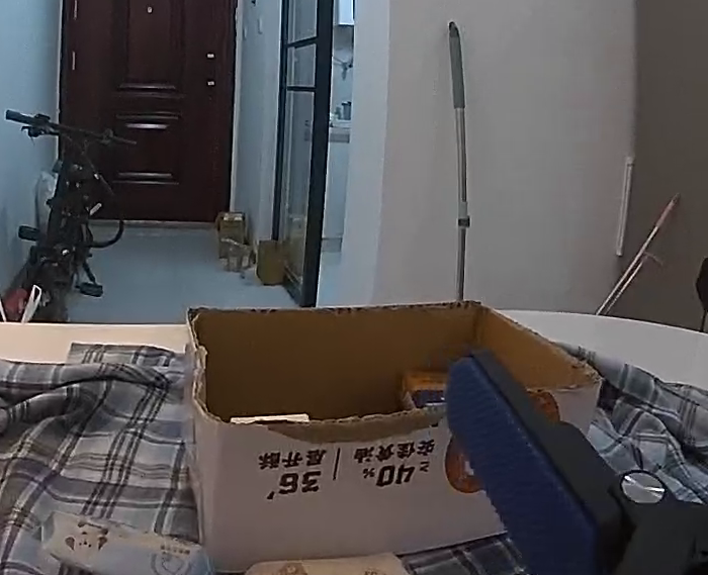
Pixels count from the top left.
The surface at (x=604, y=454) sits 37.3cm from the camera.
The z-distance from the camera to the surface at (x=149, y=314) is 258.7cm.
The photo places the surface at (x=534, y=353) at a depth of 38.5cm.
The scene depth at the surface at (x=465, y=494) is 31.4cm.
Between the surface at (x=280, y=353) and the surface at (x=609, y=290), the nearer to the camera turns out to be the surface at (x=280, y=353).
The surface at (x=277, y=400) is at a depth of 40.0cm.
